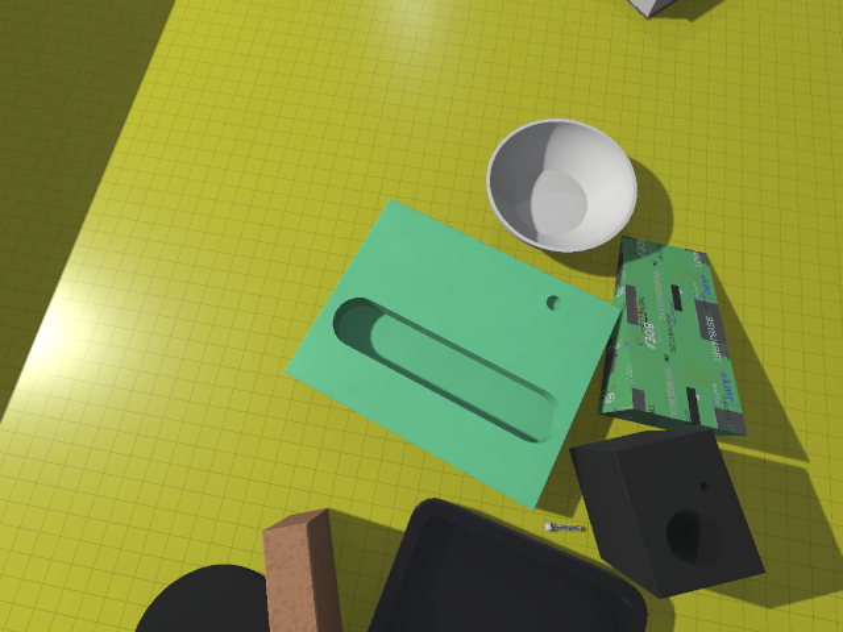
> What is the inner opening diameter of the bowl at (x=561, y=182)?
Roughly 93 millimeters
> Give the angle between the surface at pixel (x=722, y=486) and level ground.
Roughly 0 degrees
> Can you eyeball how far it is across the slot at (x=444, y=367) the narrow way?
Roughly 32 millimeters
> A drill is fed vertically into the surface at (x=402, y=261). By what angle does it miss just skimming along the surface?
Roughly 90 degrees
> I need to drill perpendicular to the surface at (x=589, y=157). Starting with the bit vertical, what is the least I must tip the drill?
Roughly 47 degrees
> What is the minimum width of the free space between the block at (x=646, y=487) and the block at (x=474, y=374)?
Roughly 10 millimeters
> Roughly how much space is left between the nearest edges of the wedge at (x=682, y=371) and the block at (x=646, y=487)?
Roughly 4 millimeters
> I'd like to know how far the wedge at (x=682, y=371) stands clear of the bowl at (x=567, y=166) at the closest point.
Roughly 18 millimeters
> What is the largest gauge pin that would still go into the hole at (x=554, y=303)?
Roughly 10 millimeters
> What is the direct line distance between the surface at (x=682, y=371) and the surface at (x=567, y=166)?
Roughly 161 millimeters
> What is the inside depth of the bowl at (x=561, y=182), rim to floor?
Roughly 25 millimeters
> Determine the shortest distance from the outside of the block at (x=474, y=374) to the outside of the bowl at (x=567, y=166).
Roughly 11 millimeters
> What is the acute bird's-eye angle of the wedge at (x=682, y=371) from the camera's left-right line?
Roughly 77 degrees
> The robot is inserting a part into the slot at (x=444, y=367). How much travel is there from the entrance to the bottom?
Roughly 18 millimeters
